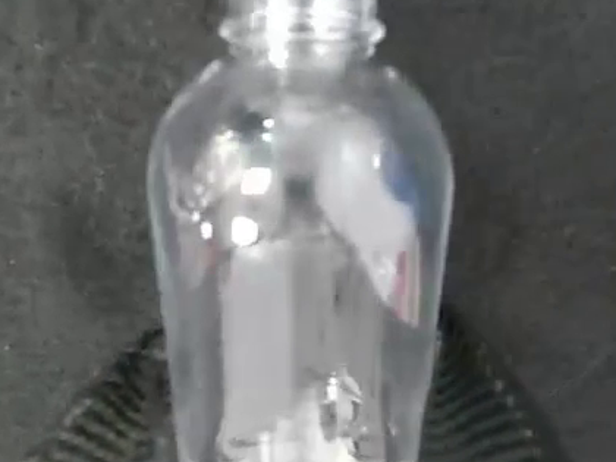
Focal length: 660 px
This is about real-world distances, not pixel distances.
* **d(point column 581, row 56, point column 478, row 71):** 0.016m
* **point column 478, row 71 camera distance:** 0.107m
* **sensor-to-point column 3, row 167 distance:** 0.118m
* **camera range to point column 104, row 30:** 0.106m
* **estimated depth of point column 496, row 181:** 0.115m
